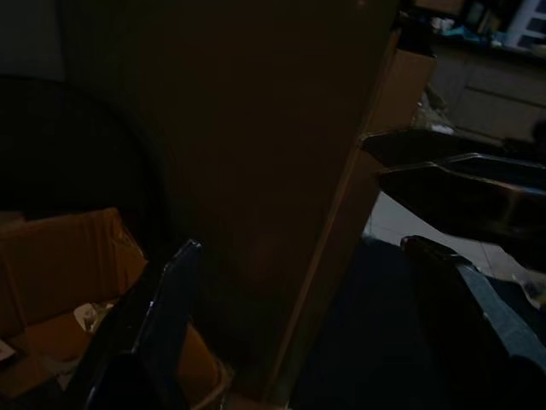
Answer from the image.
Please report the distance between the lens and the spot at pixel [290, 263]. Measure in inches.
24.1
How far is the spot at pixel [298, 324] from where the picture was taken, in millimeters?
682
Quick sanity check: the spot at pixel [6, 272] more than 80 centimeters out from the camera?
no
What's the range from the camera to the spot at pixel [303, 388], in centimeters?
93.4
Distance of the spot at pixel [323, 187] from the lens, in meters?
0.525
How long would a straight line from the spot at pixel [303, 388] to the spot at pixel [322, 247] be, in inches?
21.9
